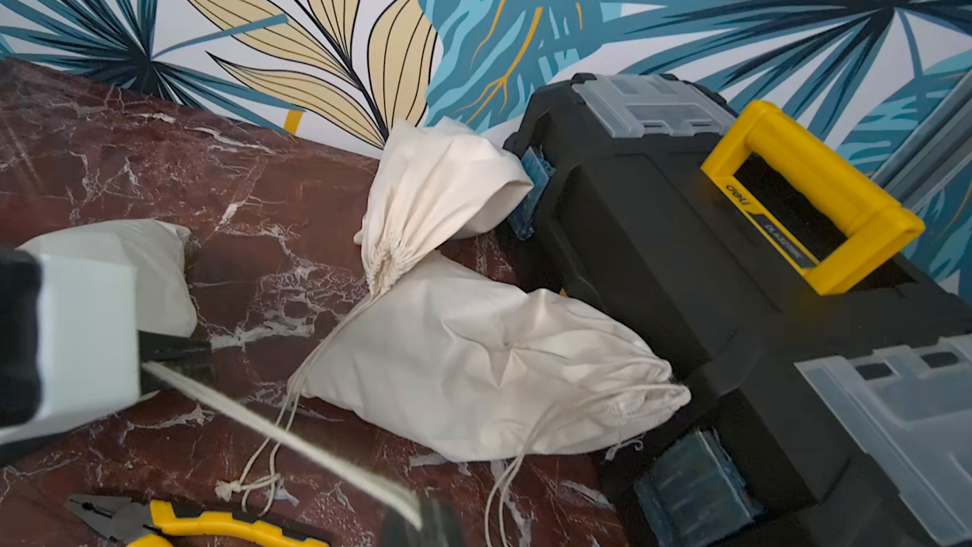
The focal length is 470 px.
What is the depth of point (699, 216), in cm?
31.5
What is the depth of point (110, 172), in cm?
55.1
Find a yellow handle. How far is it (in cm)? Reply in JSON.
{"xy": [257, 531], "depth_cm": 31.3}
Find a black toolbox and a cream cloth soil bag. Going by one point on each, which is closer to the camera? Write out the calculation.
Black toolbox: pixel (854, 508), depth ≈ 20.0 cm
Cream cloth soil bag: pixel (487, 370), depth ≈ 33.6 cm
Depths: 20.0 < 33.6
Answer: black toolbox
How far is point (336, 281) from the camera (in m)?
0.481
